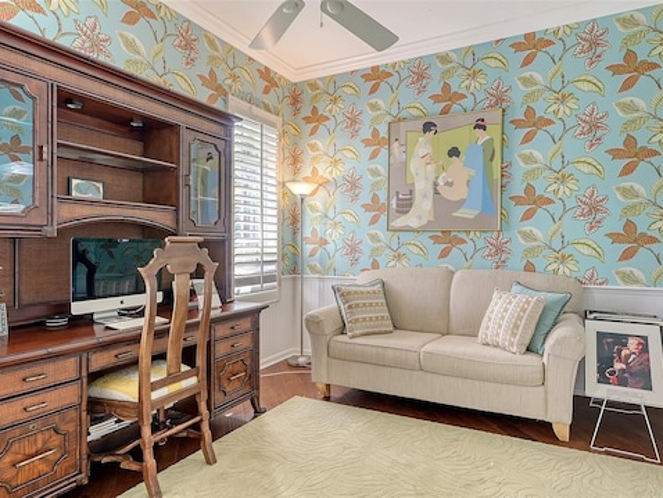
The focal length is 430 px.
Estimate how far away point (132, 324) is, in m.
2.38
